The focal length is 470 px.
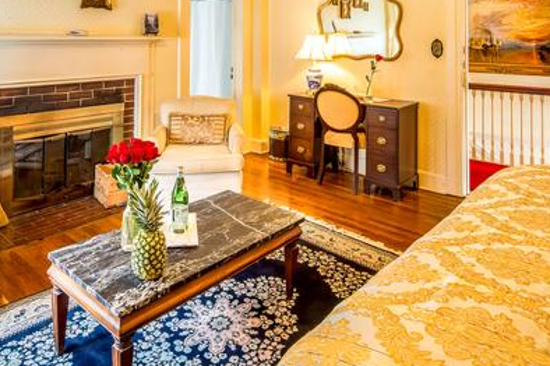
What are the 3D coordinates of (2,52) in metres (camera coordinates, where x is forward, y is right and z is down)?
(3.61, -2.09, -1.00)

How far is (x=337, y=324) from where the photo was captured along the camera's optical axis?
42.7 inches

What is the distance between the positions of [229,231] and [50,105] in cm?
252

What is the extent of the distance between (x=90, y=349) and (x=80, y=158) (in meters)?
2.61

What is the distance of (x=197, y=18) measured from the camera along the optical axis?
7097mm

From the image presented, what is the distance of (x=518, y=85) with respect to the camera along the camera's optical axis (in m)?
6.24

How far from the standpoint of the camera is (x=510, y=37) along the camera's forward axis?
6.27 m

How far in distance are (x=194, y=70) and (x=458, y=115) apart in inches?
165

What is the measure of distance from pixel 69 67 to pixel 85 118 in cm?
47

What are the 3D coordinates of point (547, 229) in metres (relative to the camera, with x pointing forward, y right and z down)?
(1.61, 0.92, 0.16)

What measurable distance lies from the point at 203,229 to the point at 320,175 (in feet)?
8.80

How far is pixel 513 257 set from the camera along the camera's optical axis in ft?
4.61

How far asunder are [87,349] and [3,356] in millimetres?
356

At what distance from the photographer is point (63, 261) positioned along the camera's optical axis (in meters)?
2.01

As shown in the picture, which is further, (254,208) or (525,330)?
(254,208)

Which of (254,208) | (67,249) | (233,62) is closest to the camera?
(67,249)

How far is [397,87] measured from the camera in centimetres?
496

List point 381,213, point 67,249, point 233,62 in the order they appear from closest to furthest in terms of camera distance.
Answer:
point 67,249 < point 381,213 < point 233,62

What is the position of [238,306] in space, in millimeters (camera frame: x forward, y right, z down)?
(2541, -200, 666)

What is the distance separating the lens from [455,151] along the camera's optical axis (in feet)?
15.1

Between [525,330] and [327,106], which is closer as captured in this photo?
[525,330]

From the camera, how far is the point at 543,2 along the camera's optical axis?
599 cm
